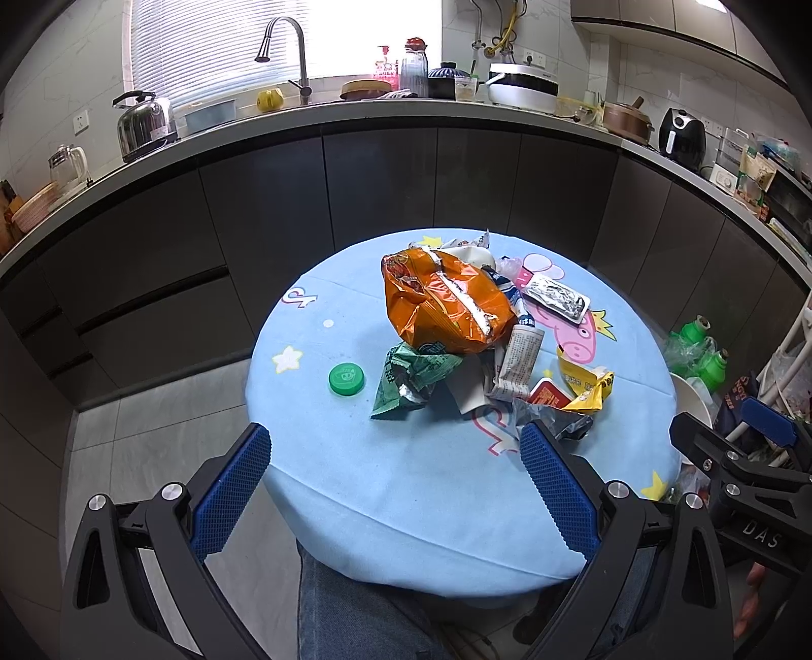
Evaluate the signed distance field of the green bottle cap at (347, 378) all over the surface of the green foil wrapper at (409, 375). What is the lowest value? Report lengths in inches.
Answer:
Approx. 1.0 inches.
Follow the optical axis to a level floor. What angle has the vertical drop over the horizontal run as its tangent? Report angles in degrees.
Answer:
Approx. 43 deg.
